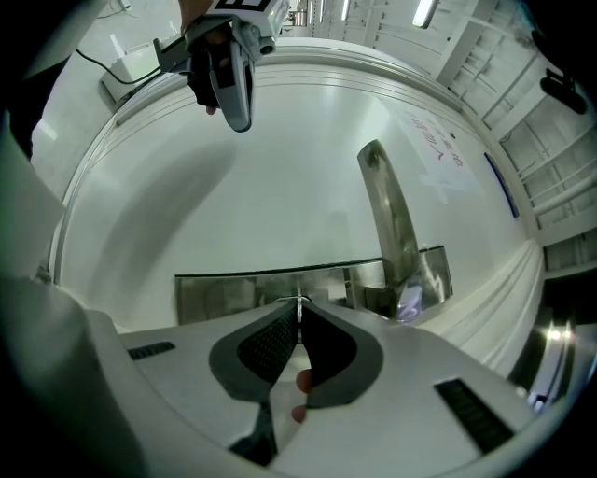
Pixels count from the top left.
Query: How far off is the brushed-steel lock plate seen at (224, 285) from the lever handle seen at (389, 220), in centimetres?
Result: 15.3 centimetres
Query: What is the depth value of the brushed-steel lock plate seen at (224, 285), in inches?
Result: 4.9 inches
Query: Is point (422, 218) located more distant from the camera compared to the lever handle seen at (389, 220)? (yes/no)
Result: yes
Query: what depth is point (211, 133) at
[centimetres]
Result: 19.3 centimetres
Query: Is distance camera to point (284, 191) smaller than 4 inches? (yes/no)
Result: no
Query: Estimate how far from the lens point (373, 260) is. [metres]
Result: 0.141 metres
